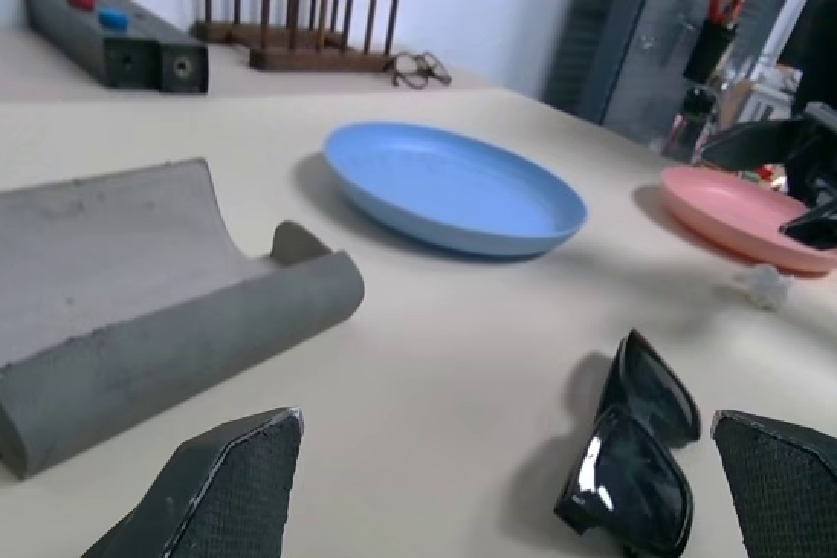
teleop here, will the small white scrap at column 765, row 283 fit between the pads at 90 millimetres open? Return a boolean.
True
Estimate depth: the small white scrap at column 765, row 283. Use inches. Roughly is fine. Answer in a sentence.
The camera sees the small white scrap at column 765, row 283 at a depth of 17 inches.
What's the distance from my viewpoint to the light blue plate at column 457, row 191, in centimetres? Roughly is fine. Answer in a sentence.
In this image, the depth of the light blue plate at column 457, row 191 is roughly 46 centimetres.
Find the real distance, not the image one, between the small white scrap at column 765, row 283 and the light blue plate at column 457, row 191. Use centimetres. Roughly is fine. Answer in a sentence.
The actual distance between the small white scrap at column 765, row 283 and the light blue plate at column 457, row 191 is close to 24 centimetres.
